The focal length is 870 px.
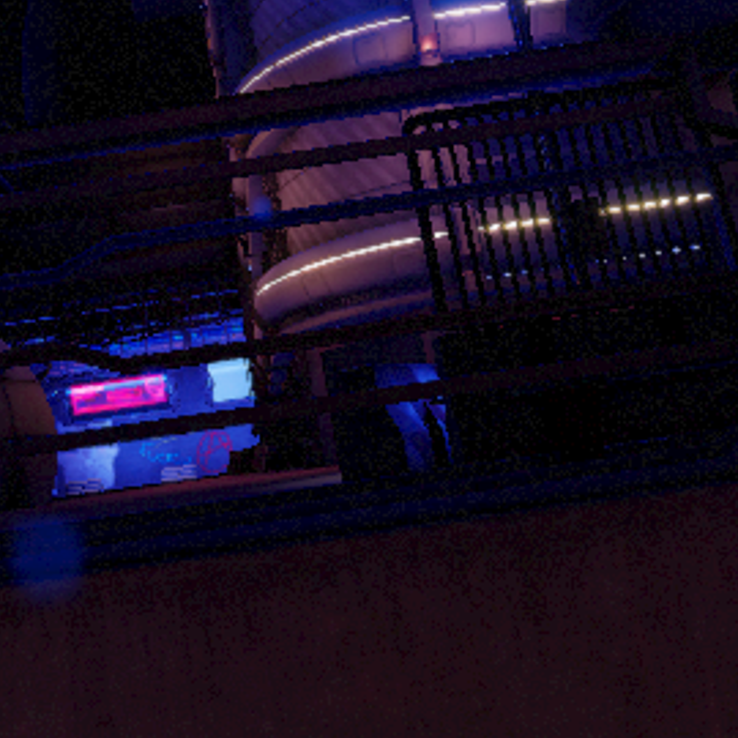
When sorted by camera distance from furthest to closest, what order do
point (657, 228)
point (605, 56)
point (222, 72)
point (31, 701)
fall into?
point (222, 72) > point (657, 228) > point (605, 56) > point (31, 701)

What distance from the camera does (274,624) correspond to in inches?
85.8

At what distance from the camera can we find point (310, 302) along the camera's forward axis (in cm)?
1894

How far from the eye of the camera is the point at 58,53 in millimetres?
37507

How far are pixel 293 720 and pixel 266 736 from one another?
0.24 feet

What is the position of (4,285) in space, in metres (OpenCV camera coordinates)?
(-1.06, -0.24, 2.37)

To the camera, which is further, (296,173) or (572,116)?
(296,173)

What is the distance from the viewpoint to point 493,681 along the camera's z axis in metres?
2.24

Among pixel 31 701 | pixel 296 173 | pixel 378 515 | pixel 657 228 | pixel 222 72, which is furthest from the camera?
pixel 222 72

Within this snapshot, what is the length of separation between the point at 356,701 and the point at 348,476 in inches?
194

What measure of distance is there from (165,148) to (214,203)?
20.2 feet

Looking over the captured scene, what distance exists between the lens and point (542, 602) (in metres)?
2.27

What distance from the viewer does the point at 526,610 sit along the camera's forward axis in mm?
2262

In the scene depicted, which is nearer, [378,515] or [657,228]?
[378,515]

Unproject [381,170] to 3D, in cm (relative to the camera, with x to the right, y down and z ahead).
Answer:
(14, -434, 1890)

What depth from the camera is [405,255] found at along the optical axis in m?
17.7

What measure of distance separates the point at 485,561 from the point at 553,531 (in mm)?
183

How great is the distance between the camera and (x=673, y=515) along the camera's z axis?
2333 mm

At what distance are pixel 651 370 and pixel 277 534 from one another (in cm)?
387

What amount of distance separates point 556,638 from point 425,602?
31 centimetres

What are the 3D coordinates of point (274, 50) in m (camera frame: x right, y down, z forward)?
(-2.35, -7.73, 20.42)

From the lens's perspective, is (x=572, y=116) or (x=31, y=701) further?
(x=572, y=116)

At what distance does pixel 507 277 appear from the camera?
18177 mm
